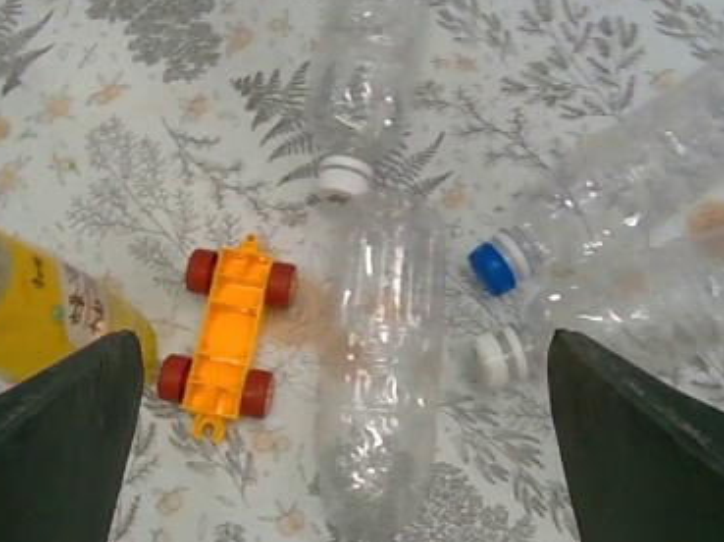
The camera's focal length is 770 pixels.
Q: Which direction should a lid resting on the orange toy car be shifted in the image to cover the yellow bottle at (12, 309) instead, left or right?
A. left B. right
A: A
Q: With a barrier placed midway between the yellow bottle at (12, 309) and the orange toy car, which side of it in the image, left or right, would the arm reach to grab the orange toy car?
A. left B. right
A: B
